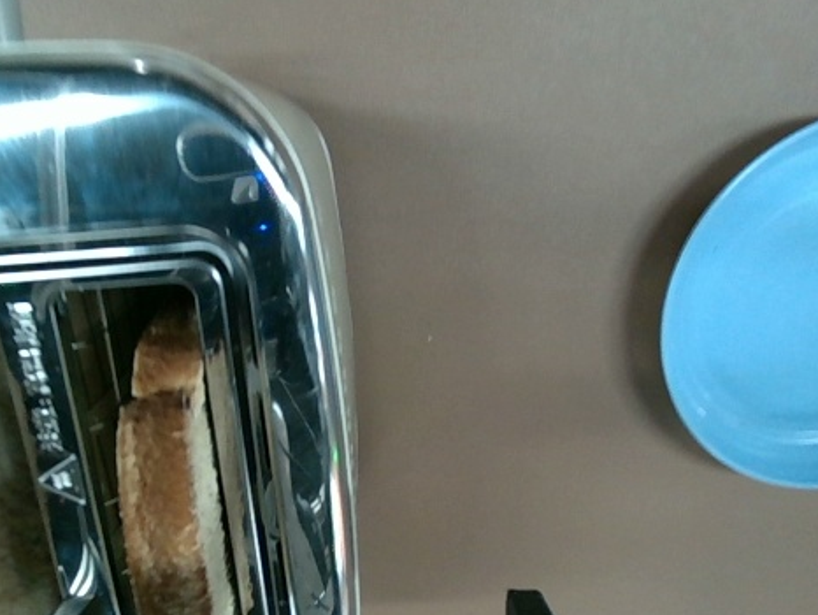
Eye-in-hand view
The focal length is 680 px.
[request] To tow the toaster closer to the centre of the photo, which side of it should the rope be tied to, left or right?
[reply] right
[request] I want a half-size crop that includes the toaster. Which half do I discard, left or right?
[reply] right
